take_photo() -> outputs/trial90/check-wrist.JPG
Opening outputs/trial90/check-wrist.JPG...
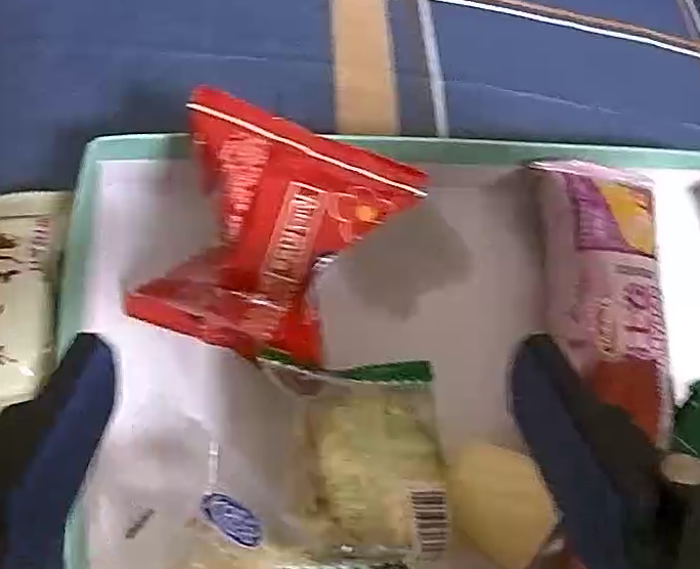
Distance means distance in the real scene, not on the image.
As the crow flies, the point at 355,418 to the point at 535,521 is 66 mm.
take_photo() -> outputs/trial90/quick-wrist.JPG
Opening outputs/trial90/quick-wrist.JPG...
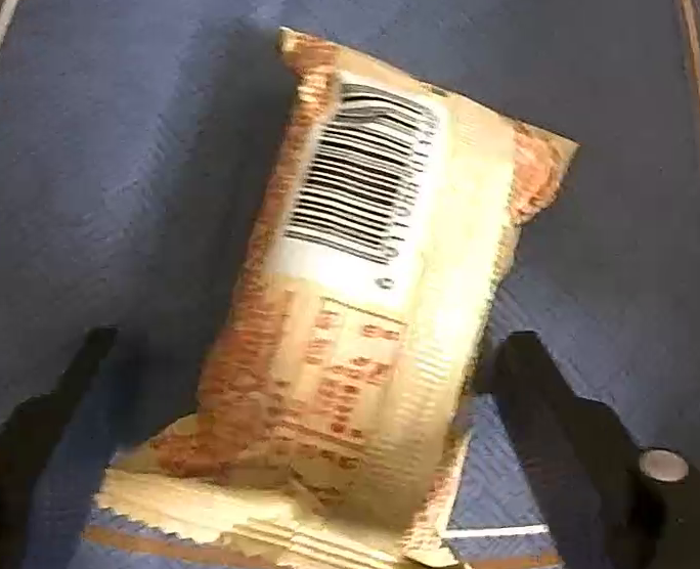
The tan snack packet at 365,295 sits 96 mm from the camera.
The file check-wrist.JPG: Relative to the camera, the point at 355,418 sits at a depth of 179 mm.
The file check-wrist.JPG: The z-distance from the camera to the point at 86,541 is 168 mm.
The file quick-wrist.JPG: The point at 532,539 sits 127 mm from the camera.
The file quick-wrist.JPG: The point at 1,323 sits 118 mm from the camera.
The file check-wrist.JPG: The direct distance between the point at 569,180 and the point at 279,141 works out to 118 mm.
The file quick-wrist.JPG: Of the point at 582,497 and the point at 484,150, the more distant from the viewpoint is the point at 484,150.
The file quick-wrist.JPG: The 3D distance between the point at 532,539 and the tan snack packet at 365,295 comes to 74 mm.
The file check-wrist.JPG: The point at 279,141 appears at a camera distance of 183 mm.
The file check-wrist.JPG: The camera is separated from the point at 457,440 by 220 mm.
